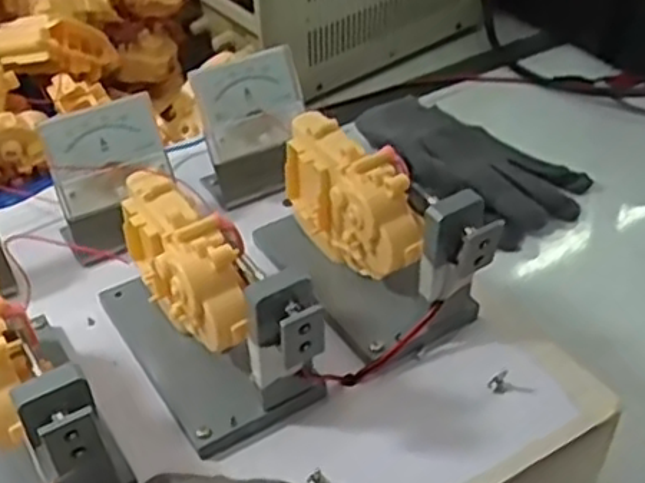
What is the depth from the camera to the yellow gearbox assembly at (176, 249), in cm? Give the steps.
Edges: (143, 168), (233, 347)
Physical size across the line of sight ≈ 9.6 cm
Apparent size = √((233 − 143)² + (347 − 168)²) = 200 px
Focal length ≈ 830 px
Depth = focal length × physical size ÷ apparent size = 830 × 9.6 ÷ 200 = 39.8 cm
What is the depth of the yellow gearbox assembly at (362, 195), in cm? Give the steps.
Edges: (296, 116), (415, 262)
Physical size across the line of sight ≈ 9.7 cm
Apparent size = √((415 − 296)² + (262 − 116)²) = 188 px
Depth = focal length × physical size ÷ apparent size = 830 × 9.7 ÷ 188 = 42.8 cm
